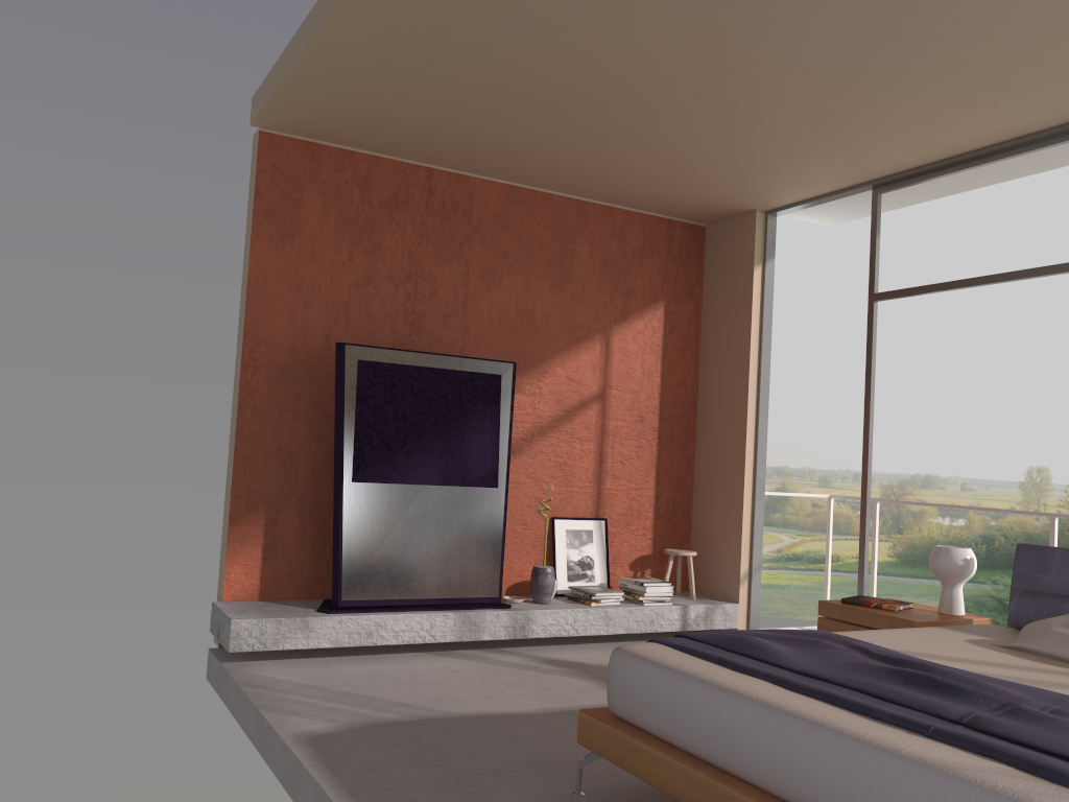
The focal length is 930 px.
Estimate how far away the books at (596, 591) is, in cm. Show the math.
Endpoints: (570, 590), (622, 591)
Real size ≈ 35.7 cm
Size in pixels = √((622 - 570)² + (591 - 590)²) = 52 px
Distance = focal length · real size / size in pixels = 930 · 35.7 / 52 = 638.5 cm
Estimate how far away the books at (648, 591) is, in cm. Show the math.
Endpoints: (623, 591), (673, 590)
Real size ≈ 35.7 cm
Size in pixels = √((673 - 623)² + (591 - 590)²) = 50 px
Distance = focal length · real size / size in pixels = 930 · 35.7 / 50 = 664.0 cm
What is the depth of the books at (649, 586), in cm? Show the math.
Endpoints: (618, 585), (674, 587)
Real size ≈ 39.1 cm
Size in pixels = √((674 - 618)² + (587 - 585)²) = 56 px
Distance = focal length · real size / size in pixels = 930 · 39.1 / 56 = 649.3 cm
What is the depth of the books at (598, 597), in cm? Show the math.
Endpoints: (567, 592), (621, 600)
Real size ≈ 37.9 cm
Size in pixels = √((621 - 567)² + (600 - 592)²) = 55 px
Distance = focal length · real size / size in pixels = 930 · 37.9 / 55 = 640.9 cm
